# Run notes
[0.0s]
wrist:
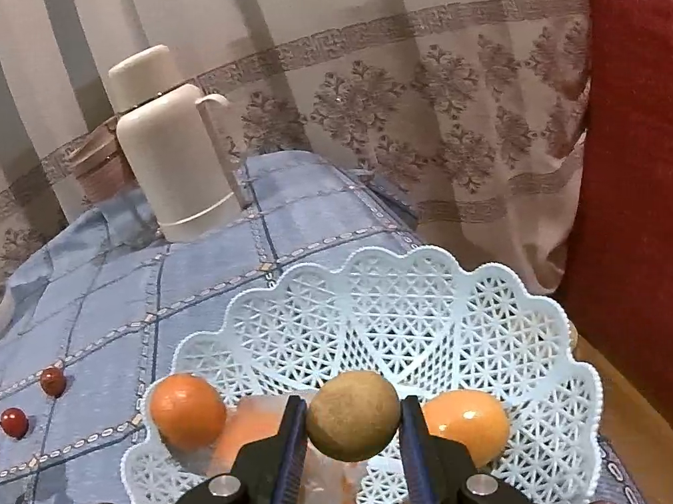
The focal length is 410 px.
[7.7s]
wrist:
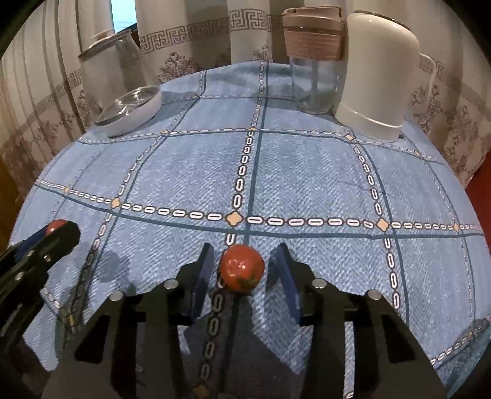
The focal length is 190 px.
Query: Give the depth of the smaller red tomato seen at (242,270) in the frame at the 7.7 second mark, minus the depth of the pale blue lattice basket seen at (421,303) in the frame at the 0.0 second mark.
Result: -13.6 centimeters
